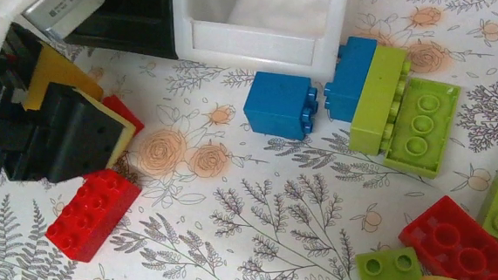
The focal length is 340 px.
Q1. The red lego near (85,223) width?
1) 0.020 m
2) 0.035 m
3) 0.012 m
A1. 2) 0.035 m

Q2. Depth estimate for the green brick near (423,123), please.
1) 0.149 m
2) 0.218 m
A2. 2) 0.218 m

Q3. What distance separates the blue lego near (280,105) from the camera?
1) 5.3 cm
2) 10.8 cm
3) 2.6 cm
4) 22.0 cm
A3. 4) 22.0 cm

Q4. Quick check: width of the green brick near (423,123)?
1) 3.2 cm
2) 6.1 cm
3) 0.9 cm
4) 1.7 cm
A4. 1) 3.2 cm

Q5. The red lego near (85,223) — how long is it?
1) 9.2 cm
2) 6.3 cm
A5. 2) 6.3 cm

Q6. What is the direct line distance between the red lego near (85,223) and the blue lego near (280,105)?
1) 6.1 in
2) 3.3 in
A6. 1) 6.1 in

